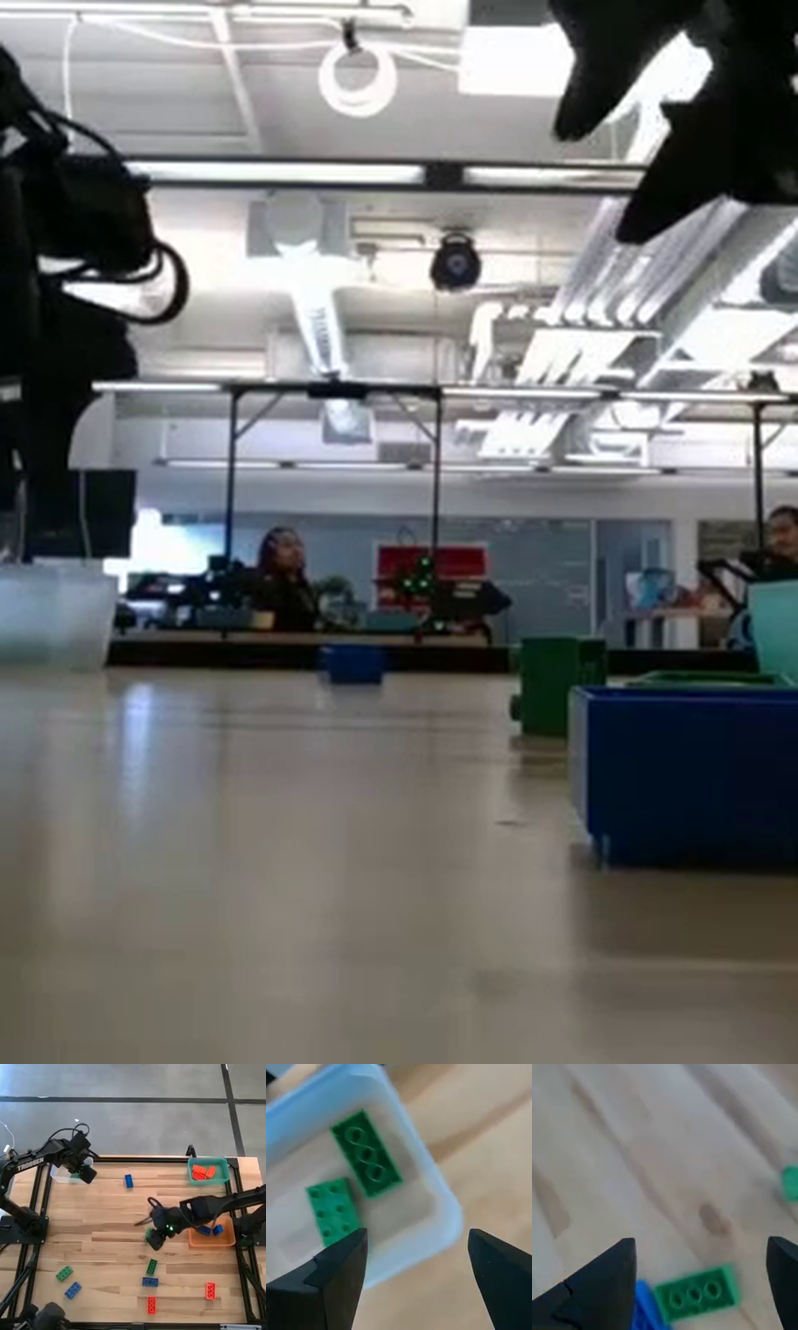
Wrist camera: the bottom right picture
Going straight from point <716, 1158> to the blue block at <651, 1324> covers 15 cm.
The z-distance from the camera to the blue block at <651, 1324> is 29 cm.
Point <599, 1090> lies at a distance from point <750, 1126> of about 16 cm.
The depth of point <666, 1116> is 31 cm.
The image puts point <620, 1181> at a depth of 33 cm.
